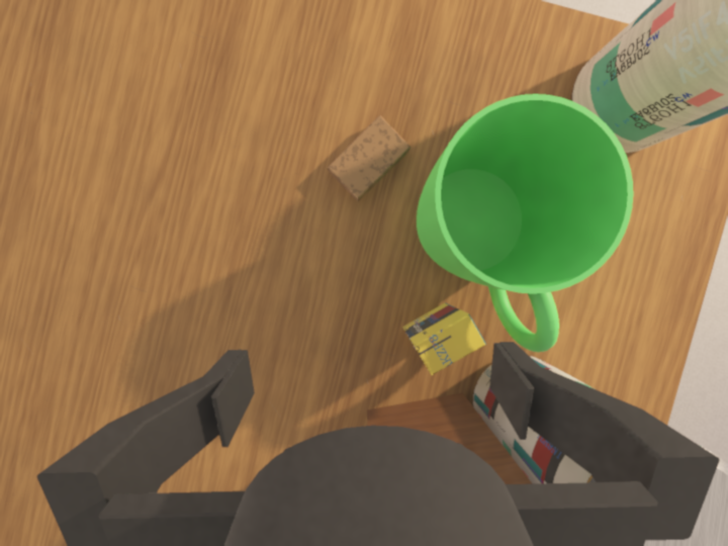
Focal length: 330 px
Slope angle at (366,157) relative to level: 0°
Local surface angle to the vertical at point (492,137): 3°
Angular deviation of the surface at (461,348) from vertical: 90°
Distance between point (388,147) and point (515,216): 4.0 in
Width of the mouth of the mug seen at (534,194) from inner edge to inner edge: 3.3 in
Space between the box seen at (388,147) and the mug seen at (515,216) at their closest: 1.0 in
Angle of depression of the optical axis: 89°
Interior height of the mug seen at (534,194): 3.4 in
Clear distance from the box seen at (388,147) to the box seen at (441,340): 3.7 in
